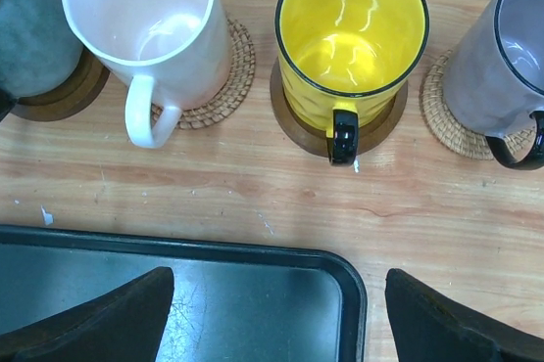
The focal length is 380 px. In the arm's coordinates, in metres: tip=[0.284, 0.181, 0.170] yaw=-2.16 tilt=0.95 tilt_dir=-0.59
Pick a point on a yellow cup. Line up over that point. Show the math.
Yellow cup: pixel (350, 50)
Going straight down, the gripper lands at: (286, 270)
Gap right in the picture ≈ 0.050 m
Gap up in the picture ≈ 0.170 m
Picture right, in the arm's axes = (cos(yaw), sin(yaw)) = (cos(-2.16), sin(-2.16)) = (-0.556, -0.831)
Picture up, in the arm's axes = (-sin(yaw), cos(yaw)) = (0.831, -0.556)
Move = gap right * picture right + gap up * picture up = 0.050 * (-0.556, -0.831) + 0.170 * (0.831, -0.556) = (0.113, -0.136) m
Target = tip + move = (0.284, 0.181) + (0.113, -0.136) = (0.397, 0.045) m
Length of the move = sqrt(0.113^2 + (-0.136)^2) = 0.177 m
Lined up already (within 0.02 m)? 0.177 >= 0.02, so no
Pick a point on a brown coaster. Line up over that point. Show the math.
Brown coaster: pixel (309, 138)
Going straight down, the gripper lands at: (286, 270)
Gap right in the picture ≈ 0.019 m
Gap up in the picture ≈ 0.103 m
Picture right, in the arm's axes = (cos(yaw), sin(yaw)) = (cos(-2.16), sin(-2.16)) = (-0.556, -0.831)
Picture up, in the arm's axes = (-sin(yaw), cos(yaw)) = (0.831, -0.556)
Move = gap right * picture right + gap up * picture up = 0.019 * (-0.556, -0.831) + 0.103 * (0.831, -0.556) = (0.075, -0.073) m
Target = tip + move = (0.284, 0.181) + (0.075, -0.073) = (0.359, 0.108) m
Length of the move = sqrt(0.075^2 + (-0.073)^2) = 0.105 m
Lined up already (within 0.02 m)? 0.105 >= 0.02, so no
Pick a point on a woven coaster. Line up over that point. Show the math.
Woven coaster: pixel (197, 118)
Going straight down, the gripper lands at: (286, 270)
Gap right in the picture ≈ -0.071 m
Gap up in the picture ≈ 0.120 m
Picture right, in the arm's axes = (cos(yaw), sin(yaw)) = (cos(-2.16), sin(-2.16)) = (-0.556, -0.831)
Picture up, in the arm's axes = (-sin(yaw), cos(yaw)) = (0.831, -0.556)
Move = gap right * picture right + gap up * picture up = -0.071 * (-0.556, -0.831) + 0.120 * (0.831, -0.556) = (0.139, -0.008) m
Target = tip + move = (0.284, 0.181) + (0.139, -0.008) = (0.423, 0.173) m
Length of the move = sqrt(0.139^2 + (-0.008)^2) = 0.139 m
Lined up already (within 0.02 m)? 0.139 >= 0.02, so no
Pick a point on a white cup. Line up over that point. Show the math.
White cup: pixel (158, 35)
Going straight down, the gripper lands at: (286, 270)
Gap right in the picture ≈ -0.100 m
Gap up in the picture ≈ 0.183 m
Picture right, in the arm's axes = (cos(yaw), sin(yaw)) = (cos(-2.16), sin(-2.16)) = (-0.556, -0.831)
Picture up, in the arm's axes = (-sin(yaw), cos(yaw)) = (0.831, -0.556)
Move = gap right * picture right + gap up * picture up = -0.100 * (-0.556, -0.831) + 0.183 * (0.831, -0.556) = (0.208, -0.019) m
Target = tip + move = (0.284, 0.181) + (0.208, -0.019) = (0.492, 0.162) m
Length of the move = sqrt(0.208^2 + (-0.019)^2) = 0.209 m
Lined up already (within 0.02 m)? 0.209 >= 0.02, so no
